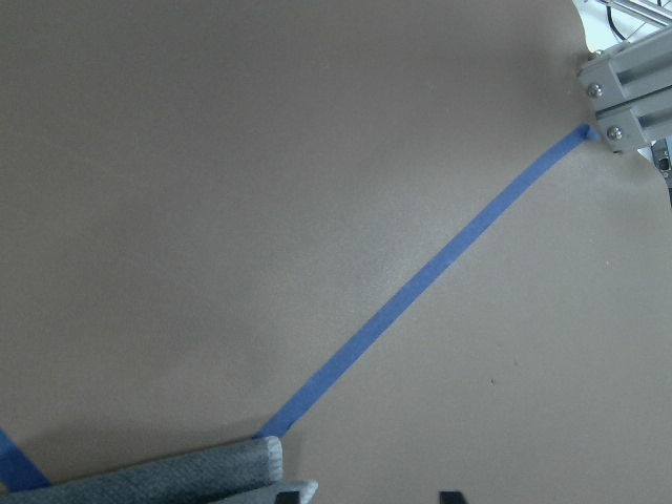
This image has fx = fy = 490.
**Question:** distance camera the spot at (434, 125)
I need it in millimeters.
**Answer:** 287

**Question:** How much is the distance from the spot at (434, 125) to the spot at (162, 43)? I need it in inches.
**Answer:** 6.0

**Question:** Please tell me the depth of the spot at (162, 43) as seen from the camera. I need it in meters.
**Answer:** 0.216

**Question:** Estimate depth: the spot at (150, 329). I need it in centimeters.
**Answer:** 20.4

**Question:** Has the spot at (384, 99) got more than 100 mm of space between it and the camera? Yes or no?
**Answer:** Yes

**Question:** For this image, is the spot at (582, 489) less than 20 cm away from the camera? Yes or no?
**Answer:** No

